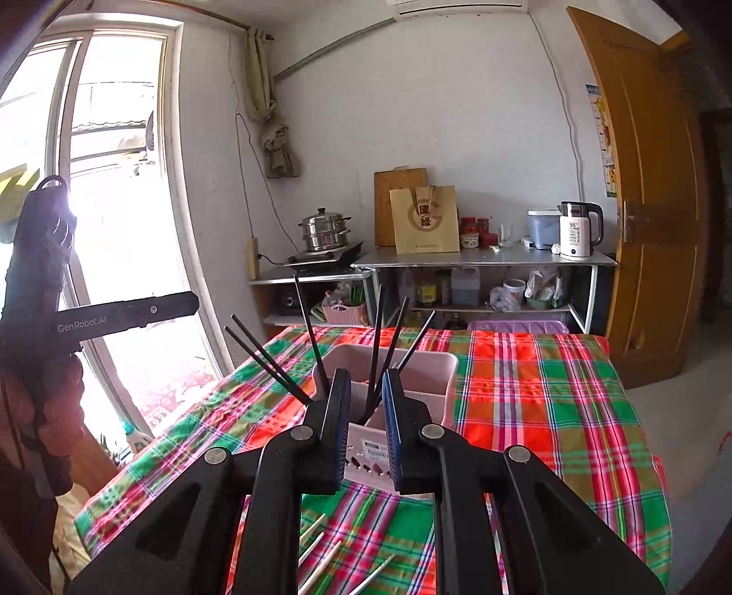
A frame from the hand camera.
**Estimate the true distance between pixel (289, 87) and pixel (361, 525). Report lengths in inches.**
85.1in.

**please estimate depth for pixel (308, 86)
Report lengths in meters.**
1.405m.

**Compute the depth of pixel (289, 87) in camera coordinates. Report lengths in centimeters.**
143.3cm.

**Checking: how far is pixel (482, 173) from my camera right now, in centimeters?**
130.8cm.

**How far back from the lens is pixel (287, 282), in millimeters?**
1462mm.

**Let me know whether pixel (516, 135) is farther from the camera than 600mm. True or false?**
True.

